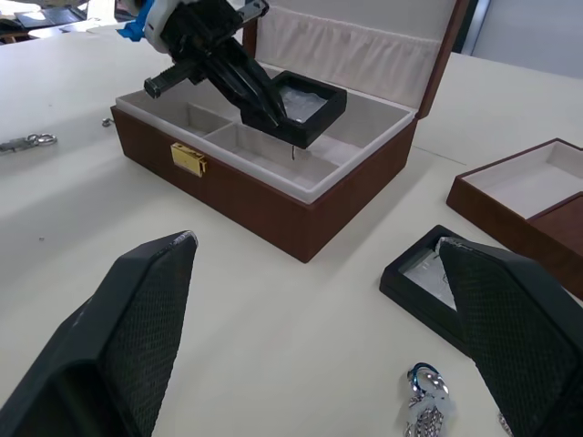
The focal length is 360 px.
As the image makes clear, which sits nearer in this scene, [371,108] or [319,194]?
[319,194]

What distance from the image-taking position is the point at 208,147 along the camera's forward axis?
260 mm

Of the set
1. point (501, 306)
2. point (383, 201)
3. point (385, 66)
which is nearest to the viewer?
point (501, 306)

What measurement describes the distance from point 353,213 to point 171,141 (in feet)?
0.511

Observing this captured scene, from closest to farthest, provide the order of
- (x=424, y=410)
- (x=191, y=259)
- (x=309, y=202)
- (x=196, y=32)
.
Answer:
1. (x=191, y=259)
2. (x=424, y=410)
3. (x=309, y=202)
4. (x=196, y=32)

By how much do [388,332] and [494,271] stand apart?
149 mm

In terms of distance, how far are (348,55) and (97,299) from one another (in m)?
0.420

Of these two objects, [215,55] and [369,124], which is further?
[369,124]

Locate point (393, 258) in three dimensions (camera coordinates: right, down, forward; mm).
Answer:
(75, 30, 261)

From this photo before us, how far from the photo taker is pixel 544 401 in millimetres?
63

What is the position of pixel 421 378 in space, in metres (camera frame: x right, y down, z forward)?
(0.067, 0.083, 0.182)

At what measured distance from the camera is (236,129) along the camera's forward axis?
1.127ft

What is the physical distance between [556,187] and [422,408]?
0.276 meters

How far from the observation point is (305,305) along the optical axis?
0.743 ft

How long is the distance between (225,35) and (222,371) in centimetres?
23.5

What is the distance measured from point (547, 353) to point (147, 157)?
0.322 meters

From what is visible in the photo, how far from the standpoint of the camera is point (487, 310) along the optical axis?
79 millimetres

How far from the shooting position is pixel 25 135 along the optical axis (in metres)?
0.373

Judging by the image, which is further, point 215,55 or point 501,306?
point 215,55

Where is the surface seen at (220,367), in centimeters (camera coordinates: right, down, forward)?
(-3.8, 8.2, 19.3)

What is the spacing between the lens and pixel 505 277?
0.240 ft

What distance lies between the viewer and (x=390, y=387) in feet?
0.615

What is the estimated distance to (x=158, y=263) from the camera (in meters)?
0.075
